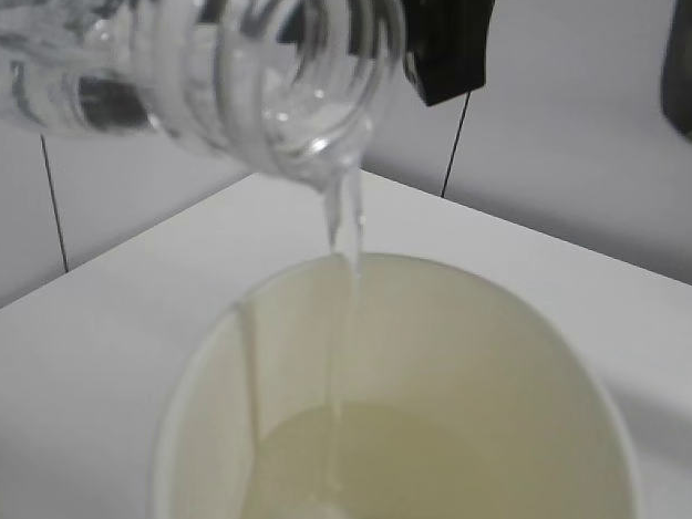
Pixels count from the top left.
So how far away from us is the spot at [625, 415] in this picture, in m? 0.446 metres
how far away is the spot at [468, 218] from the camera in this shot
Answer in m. 0.693 metres
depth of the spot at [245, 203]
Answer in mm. 651 millimetres
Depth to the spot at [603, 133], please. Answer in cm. 62.6 centimetres
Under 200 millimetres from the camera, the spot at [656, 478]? no
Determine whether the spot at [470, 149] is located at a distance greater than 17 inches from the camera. yes
